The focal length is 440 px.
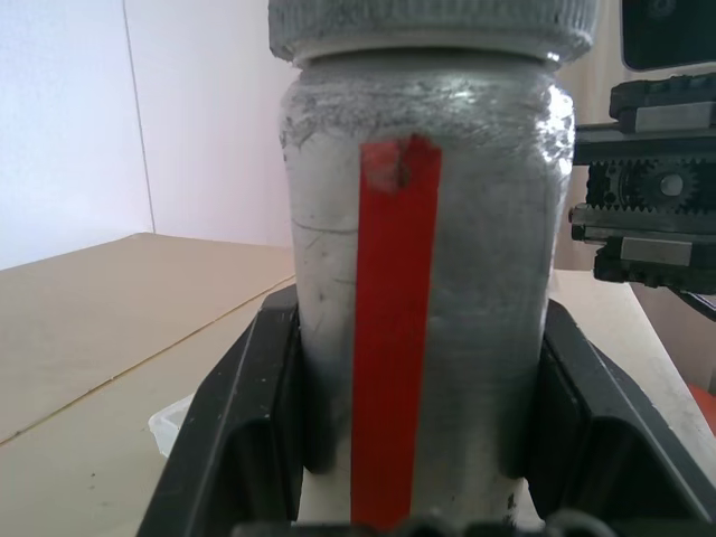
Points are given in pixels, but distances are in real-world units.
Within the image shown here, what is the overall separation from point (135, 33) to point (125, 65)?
6.4cm

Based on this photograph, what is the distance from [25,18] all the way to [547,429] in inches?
34.20

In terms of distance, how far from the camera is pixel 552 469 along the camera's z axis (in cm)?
6.4

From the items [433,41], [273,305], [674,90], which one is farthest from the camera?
[674,90]

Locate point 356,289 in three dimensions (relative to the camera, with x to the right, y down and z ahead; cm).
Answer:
(0.0, 0.2, 6.0)

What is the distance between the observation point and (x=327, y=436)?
70 mm

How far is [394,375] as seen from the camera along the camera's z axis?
0.202 feet

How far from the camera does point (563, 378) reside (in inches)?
2.46

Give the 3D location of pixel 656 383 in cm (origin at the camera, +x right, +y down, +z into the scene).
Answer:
(20.4, 7.7, 29.8)

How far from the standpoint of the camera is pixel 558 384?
0.062 meters

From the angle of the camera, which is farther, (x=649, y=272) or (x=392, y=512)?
(x=649, y=272)

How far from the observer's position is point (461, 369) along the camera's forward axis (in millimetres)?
62

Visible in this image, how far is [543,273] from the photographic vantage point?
6.2 cm

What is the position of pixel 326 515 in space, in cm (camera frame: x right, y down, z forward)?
(-0.5, 4.1, 7.4)

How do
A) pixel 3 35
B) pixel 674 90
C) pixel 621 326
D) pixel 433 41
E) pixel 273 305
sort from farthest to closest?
pixel 3 35 > pixel 621 326 > pixel 674 90 > pixel 273 305 > pixel 433 41

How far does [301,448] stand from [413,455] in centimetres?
1.8

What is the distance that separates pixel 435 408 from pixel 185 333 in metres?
0.382

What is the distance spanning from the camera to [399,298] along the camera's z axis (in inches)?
2.31

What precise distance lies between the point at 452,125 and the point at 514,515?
67 mm

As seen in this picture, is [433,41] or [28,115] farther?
[28,115]

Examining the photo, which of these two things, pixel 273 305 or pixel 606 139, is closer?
pixel 273 305

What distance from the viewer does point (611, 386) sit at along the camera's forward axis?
0.061m

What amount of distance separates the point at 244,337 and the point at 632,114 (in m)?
0.114
